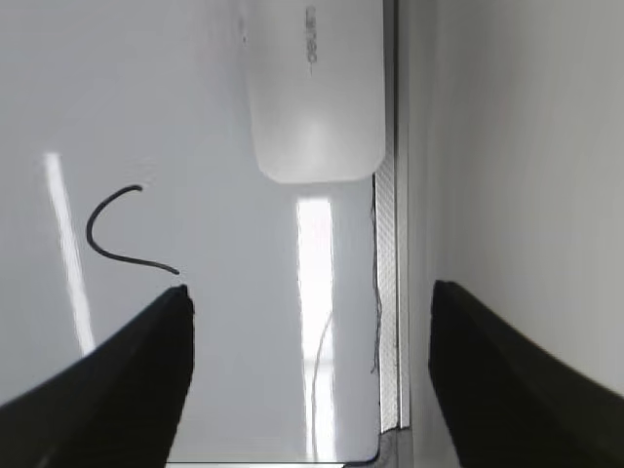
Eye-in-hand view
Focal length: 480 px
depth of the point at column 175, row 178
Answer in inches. 10.4 in
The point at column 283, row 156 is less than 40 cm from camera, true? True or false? True
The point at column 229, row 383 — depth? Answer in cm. 29.4 cm
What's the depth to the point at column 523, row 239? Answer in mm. 264 mm
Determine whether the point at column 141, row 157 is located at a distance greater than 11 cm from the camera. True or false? True
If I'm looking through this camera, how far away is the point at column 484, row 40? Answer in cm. 23.9 cm
